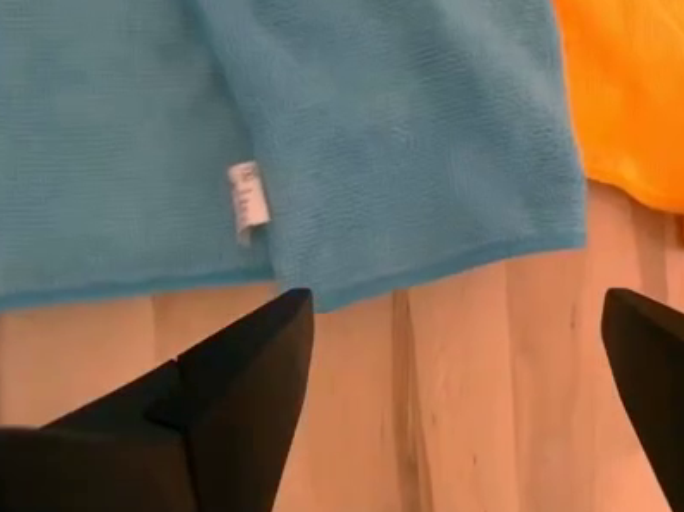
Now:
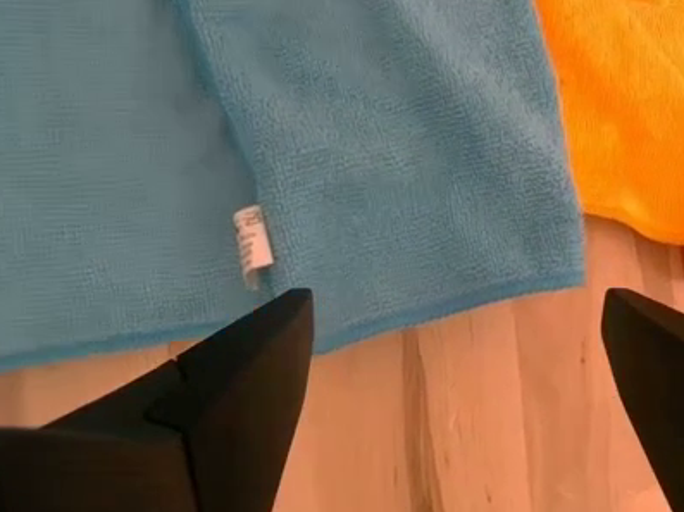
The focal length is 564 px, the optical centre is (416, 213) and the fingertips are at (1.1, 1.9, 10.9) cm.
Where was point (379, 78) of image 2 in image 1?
[379, 30]
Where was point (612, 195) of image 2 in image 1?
[611, 160]
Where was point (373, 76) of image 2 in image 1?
[372, 28]
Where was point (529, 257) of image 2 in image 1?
[529, 218]
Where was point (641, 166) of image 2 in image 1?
[642, 131]
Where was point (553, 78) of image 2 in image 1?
[559, 36]
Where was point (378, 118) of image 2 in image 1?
[377, 72]
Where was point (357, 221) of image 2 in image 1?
[355, 179]
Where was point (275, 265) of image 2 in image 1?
[271, 223]
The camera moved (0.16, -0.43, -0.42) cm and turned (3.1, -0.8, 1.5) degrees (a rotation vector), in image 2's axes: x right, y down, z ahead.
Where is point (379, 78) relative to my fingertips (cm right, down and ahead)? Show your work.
Same point in image 1: (379, 30)
Lens distortion: small
Without the rotation = (379, 30) rotated by (-3.1, 0.8, -1.5) degrees = (383, 64)
Parallax in y = 64 - 78 = -14 px
Pixels from centre = 64 - 213 = -149 px
Depth = (focal length · move down - pixels from centre · move ahead) / parallax = (564 · (-0.43) - (-149) · (-0.42)) / (-14) = (-242.52 - 62.58) / (-14) = -305.1 / (-14) = 21.8 cm
Right of the camera = (x - centre x) · depth / focal length = (379 - 416) · 21.8 / 564 = -1.4 cm
Down from the camera = (y - centre y) · depth / focal length = (78 - 213) · 21.8 / 564 = -5.2 cm
Offset = (right, down, depth) - fingertips = (-1.4, -5.2, 21.8) - (1.1, 1.9, 10.9) = (-2.5, -7.1, 10.9) cm
Is that point where the fingertips would close? no
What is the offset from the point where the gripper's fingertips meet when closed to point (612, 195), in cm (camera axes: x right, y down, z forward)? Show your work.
Same point in image 1: (611, 160)
Lens distortion: small
Without the rotation = (611, 160) rotated by (-3.1, 0.8, -1.5) degrees = (618, 185)
Parallax in y = 185 - 195 = -10 px
Pixels from centre = 185 - 213 = -28 px
Depth = (focal length · move down - pixels from centre · move ahead) / parallax = (564 · (-0.43) - (-28) · (-0.42)) / (-10) = (-242.52 - 11.76) / (-10) = -254.28 / (-10) = 25.4 cm
Right of the camera = (x - centre x) · depth / focal length = (612 - 416) · 25.4 / 564 = 8.8 cm
Down from the camera = (y - centre y) · depth / focal length = (195 - 213) · 25.4 / 564 = -0.8 cm
Offset = (right, down, depth) - fingertips = (8.8, -0.8, 25.4) - (1.1, 1.9, 10.9) = (7.7, -2.7, 14.5) cm
Is that point where the fingertips would close? no
